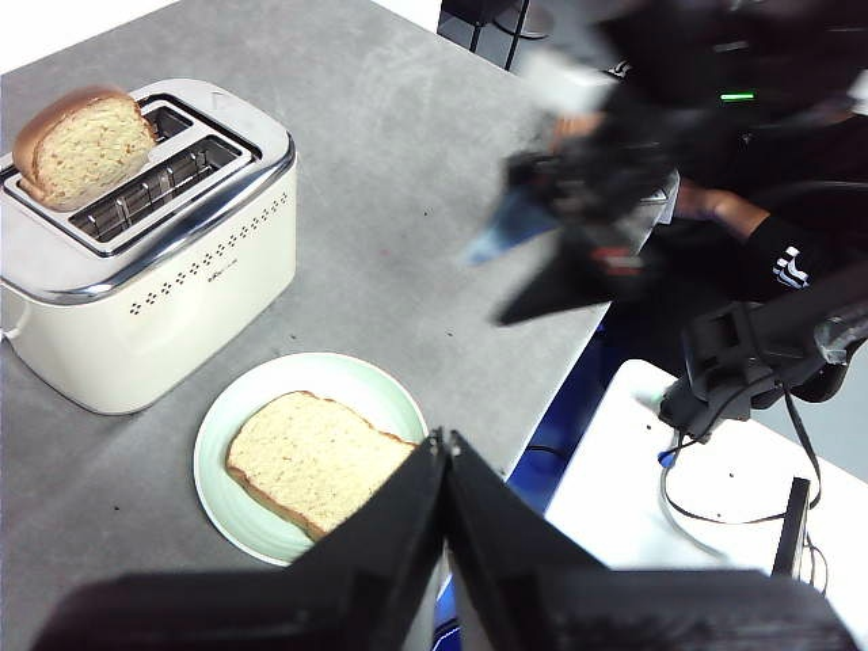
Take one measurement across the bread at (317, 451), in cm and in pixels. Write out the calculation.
Physical span ~ 11.0 cm
Opposite edges: (275, 513), (348, 407)
Span in the image = sqrt((348 - 275)**2 + (513 - 407)**2) = 129 px
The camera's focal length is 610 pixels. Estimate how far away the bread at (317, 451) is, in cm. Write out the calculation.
Depth = focal length * physical span / span in the image = 610 * 11.0 / 129 = 52.0 cm
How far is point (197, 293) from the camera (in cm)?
49.8
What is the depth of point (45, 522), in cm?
48.2
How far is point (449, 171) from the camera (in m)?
0.830
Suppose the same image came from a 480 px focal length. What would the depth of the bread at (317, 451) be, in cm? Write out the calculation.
Depth = focal length * physical span / span in the image = 480 * 11.0 / 129 = 40.9 cm
